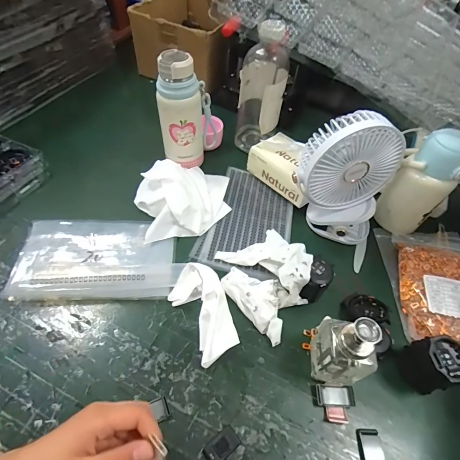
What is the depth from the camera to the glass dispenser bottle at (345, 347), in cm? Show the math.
Edges: (310, 340), (381, 340)
Physical size parallel to the image plane ≈ 8.3 cm
Apparent size = 381 - 310 = 71 px
Focal length ≈ 310 px
Depth = focal length * physical size / apparent size = 310 * 8.3 / 71 = 36.2 cm
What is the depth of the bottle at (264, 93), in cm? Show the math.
Edges: (266, 19), (248, 152)
Physical size parallel to the image plane ≈ 25.2 cm
Apparent size = sqrt((266 - 248)^2 + (152 - 19)^2) = 134 px
Depth = focal length * physical size / apparent size = 310 * 25.2 / 134 = 58.3 cm
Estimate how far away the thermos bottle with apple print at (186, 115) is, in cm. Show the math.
Edges: (183, 51), (183, 167)
Physical size parallel to the image plane ≈ 20.5 cm
Apparent size = 167 - 51 = 116 px
Depth = focal length * physical size / apparent size = 310 * 20.5 / 116 = 54.8 cm
